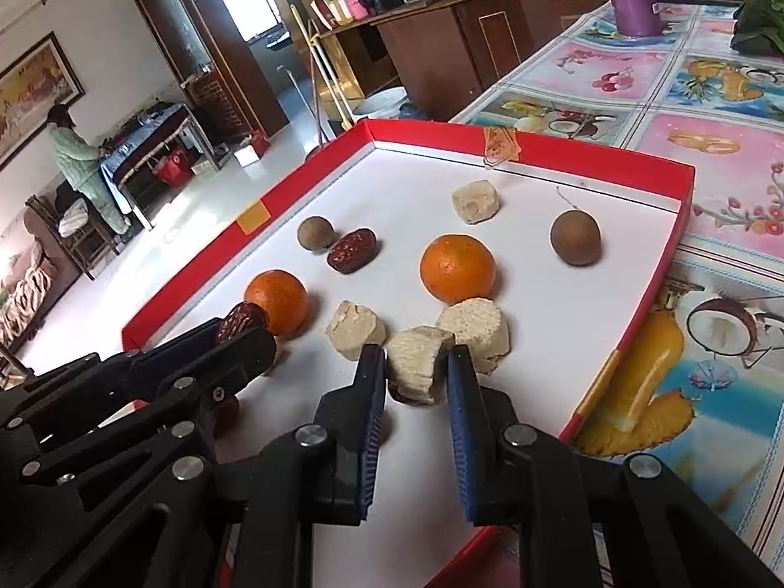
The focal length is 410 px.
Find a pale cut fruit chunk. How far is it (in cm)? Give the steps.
Position in the image: (477, 321)
Edges: (456, 304), (502, 355)
Span in pixels = sqrt((502 - 456)**2 + (355 - 304)**2) = 69 px
True span ~ 2.8 cm
Depth = focal length * true span / span in pixels = 410 * 2.8 / 69 = 16.6 cm
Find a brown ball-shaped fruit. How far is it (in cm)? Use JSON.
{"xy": [573, 233], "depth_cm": 17.3}
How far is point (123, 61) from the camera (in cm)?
343.5
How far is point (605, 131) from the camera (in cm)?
27.6
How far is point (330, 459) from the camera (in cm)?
7.4
